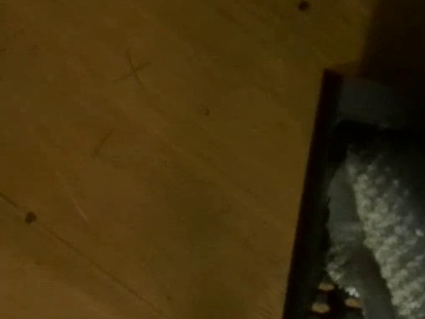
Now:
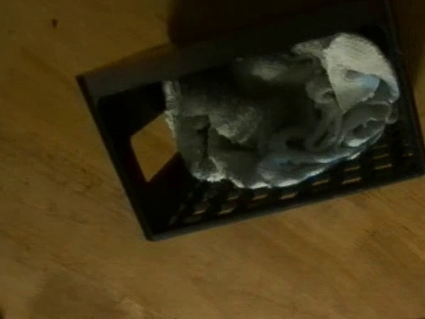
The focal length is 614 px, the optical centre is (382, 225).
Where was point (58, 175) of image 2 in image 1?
out of view
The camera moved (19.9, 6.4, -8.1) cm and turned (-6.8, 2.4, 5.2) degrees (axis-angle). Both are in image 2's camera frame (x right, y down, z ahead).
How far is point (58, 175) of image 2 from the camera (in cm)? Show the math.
Match in image 1: out of view, so can't triangulate
Depth by eye ≈ 40.8 cm
